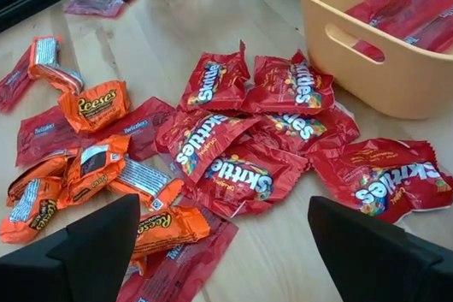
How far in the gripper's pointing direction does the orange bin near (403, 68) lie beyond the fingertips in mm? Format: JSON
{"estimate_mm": 79}
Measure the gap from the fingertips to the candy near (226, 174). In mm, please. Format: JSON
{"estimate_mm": 104}
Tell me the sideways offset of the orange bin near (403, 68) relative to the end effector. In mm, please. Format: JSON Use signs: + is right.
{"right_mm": 113}
